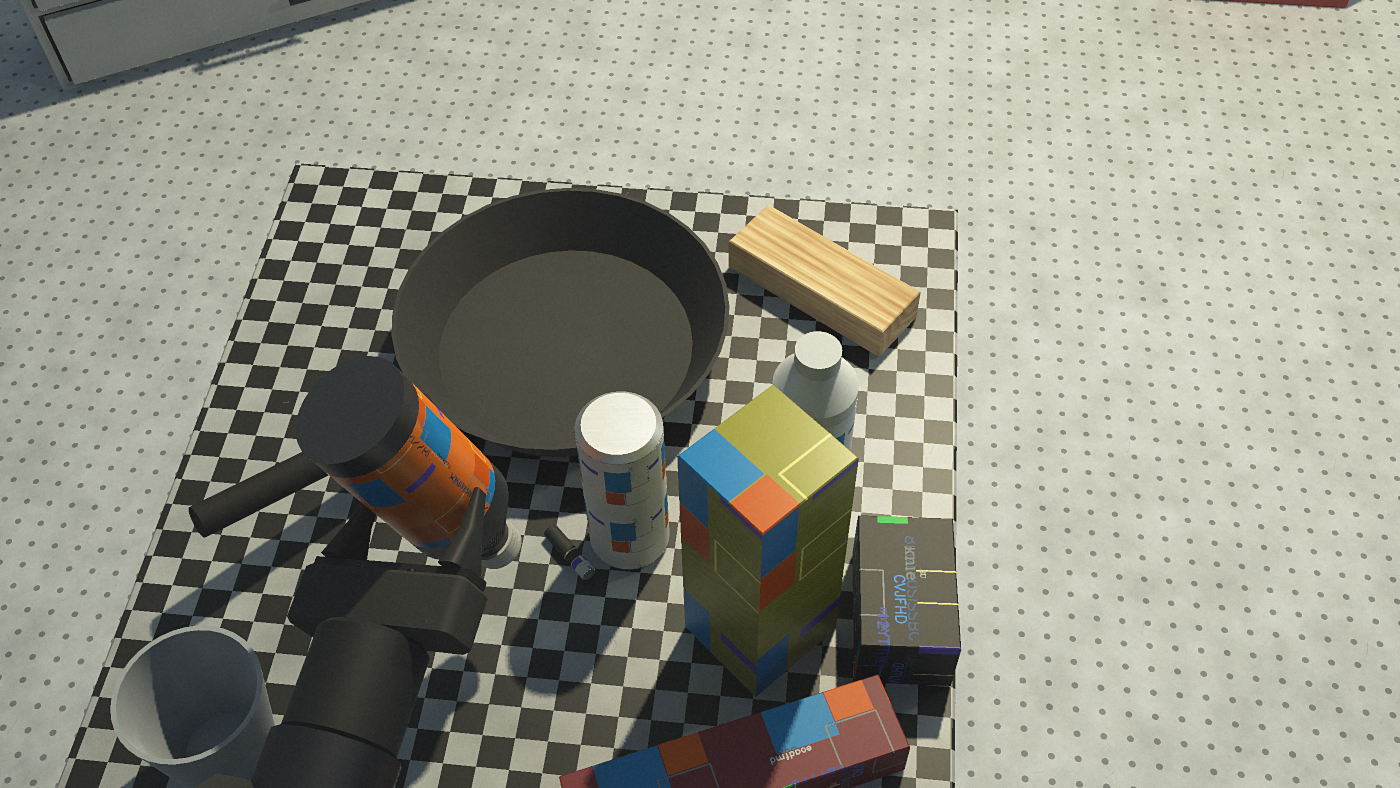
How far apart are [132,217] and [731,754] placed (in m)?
1.514

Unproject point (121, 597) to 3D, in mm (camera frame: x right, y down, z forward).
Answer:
(-670, 236, 1679)

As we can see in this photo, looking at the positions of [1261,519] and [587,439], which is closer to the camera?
[587,439]

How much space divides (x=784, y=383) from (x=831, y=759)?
0.239 m

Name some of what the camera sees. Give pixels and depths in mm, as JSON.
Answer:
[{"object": "pan", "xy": [538, 326], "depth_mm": 1075}, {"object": "battery", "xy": [569, 552], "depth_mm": 954}]

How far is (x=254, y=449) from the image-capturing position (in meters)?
1.018

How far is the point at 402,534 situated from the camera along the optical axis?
807mm

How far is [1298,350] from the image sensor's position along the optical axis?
1.869 meters

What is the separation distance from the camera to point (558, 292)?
43.08 inches

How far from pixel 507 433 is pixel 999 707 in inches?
31.34

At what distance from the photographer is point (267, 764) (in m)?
0.716

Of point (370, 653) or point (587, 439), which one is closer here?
point (370, 653)

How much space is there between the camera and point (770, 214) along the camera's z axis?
1103 mm

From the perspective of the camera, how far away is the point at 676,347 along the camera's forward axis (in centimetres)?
106.2

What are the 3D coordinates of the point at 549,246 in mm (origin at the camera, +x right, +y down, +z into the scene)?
(-116, -114, 1116)

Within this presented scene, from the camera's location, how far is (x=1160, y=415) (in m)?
1.811

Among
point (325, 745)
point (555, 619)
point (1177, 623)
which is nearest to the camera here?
point (325, 745)

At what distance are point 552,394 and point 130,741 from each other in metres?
0.369
